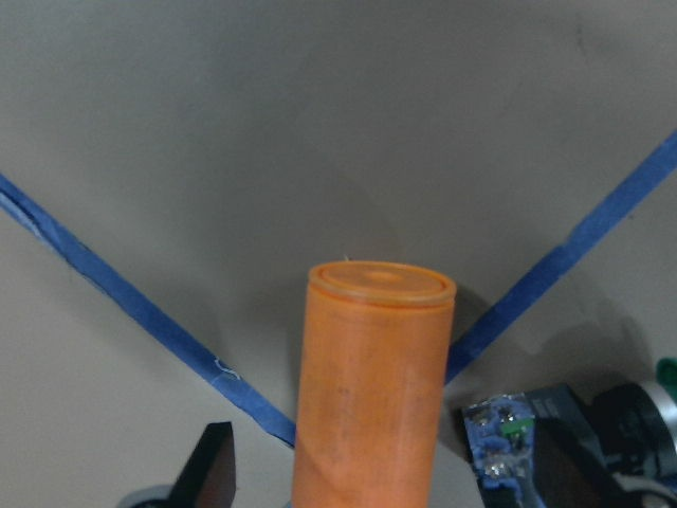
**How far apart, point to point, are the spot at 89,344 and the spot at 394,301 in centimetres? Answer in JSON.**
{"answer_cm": 11.9}

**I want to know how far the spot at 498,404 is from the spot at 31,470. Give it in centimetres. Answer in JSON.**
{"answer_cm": 18.3}

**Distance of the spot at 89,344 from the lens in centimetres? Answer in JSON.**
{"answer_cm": 18.2}

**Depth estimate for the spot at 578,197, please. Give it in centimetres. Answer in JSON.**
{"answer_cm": 16.9}

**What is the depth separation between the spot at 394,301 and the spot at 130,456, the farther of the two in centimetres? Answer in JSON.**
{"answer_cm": 5.2}

